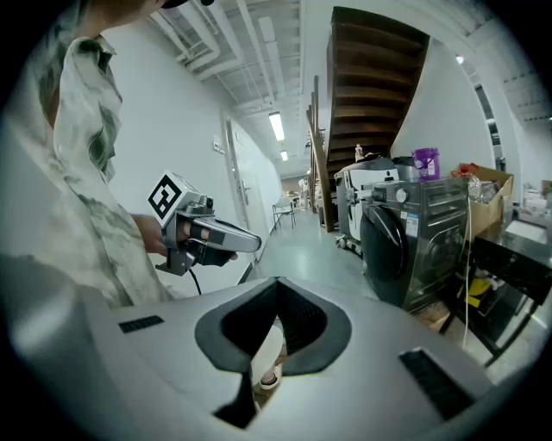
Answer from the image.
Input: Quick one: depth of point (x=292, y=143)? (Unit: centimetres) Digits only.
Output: 388.8
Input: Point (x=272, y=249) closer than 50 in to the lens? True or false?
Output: false
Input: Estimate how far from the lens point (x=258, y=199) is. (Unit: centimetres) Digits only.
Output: 234.9
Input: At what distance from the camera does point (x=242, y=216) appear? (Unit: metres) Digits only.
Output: 1.689
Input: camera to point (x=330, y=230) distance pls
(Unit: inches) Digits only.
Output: 96.4
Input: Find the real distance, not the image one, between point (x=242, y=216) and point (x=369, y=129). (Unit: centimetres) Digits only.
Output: 242.3
